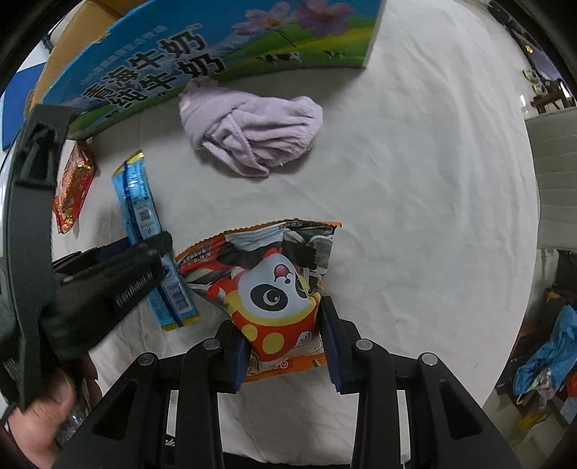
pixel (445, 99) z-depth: 4.3 in.
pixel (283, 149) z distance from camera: 5.1 in.
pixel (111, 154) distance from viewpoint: 5.9 in.
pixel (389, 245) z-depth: 5.3 in.
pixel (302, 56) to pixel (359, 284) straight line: 6.4 in.
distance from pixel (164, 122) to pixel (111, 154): 2.8 in.
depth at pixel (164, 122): 5.5 in.
